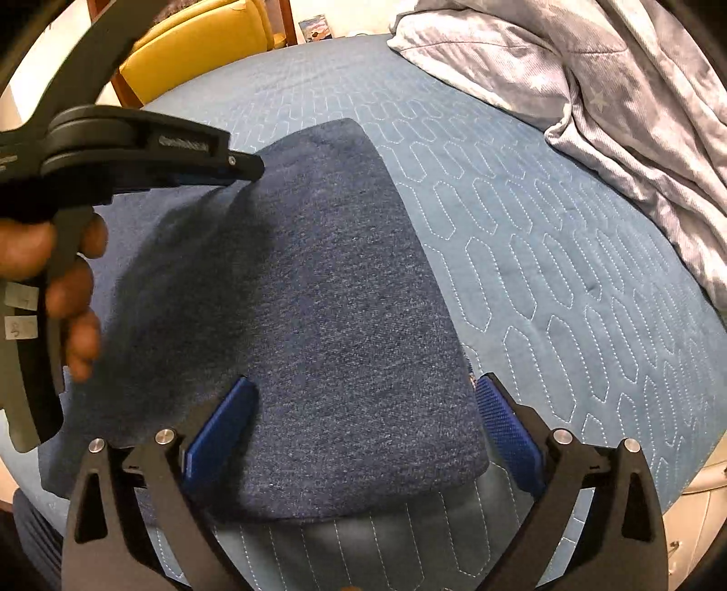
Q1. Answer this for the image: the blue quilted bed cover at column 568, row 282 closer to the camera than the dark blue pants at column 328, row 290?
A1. Nope.

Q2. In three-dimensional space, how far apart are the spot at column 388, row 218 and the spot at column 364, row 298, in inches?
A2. It comes to 1.7 inches.

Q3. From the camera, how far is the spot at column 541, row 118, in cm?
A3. The depth is 24.9 centimeters.

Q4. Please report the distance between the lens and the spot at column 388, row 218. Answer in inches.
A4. That's 5.0 inches.

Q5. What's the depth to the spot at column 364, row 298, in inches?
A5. About 4.4 inches.

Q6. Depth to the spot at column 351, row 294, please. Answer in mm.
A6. Looks like 112 millimeters.

